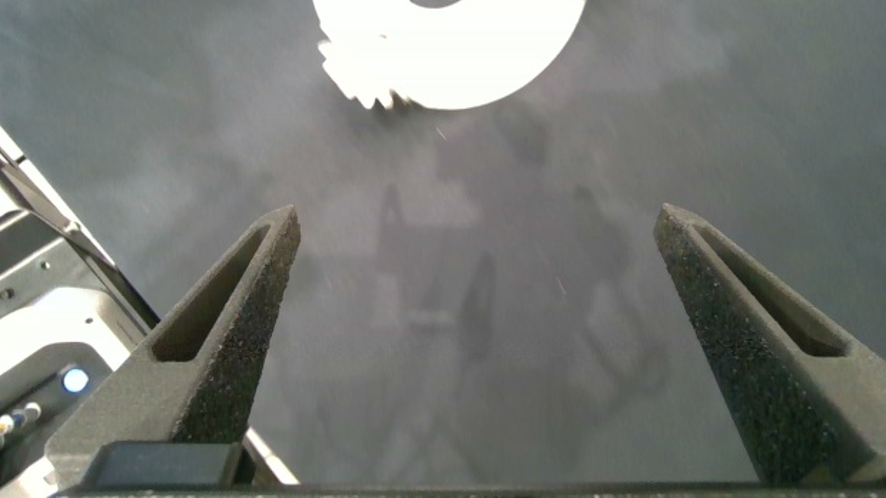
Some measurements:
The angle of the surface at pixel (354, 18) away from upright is 85°.
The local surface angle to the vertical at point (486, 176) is 90°.
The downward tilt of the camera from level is 75°.
